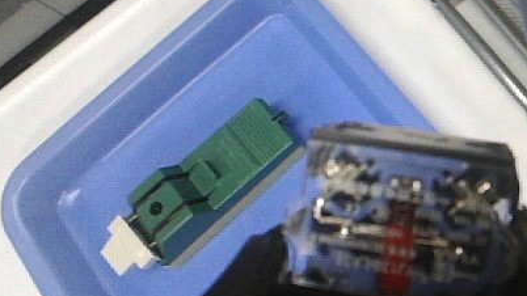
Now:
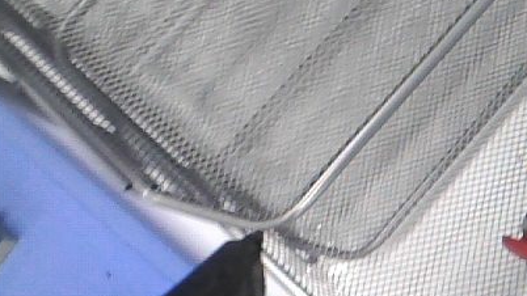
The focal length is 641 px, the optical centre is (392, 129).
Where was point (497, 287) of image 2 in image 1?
out of view
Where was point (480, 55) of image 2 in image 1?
out of view
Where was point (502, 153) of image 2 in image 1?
out of view
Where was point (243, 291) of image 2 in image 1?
on the gripper
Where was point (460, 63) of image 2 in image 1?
out of view
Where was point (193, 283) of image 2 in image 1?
on the gripper
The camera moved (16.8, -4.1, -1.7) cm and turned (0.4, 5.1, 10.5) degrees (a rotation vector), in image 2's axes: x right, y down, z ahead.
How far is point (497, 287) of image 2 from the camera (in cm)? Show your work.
Match in image 1: out of view, so can't triangulate
Depth by eye ≈ 40.3 cm
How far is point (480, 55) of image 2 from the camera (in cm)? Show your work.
Match in image 1: out of view, so can't triangulate
Depth by eye ≈ 42.4 cm
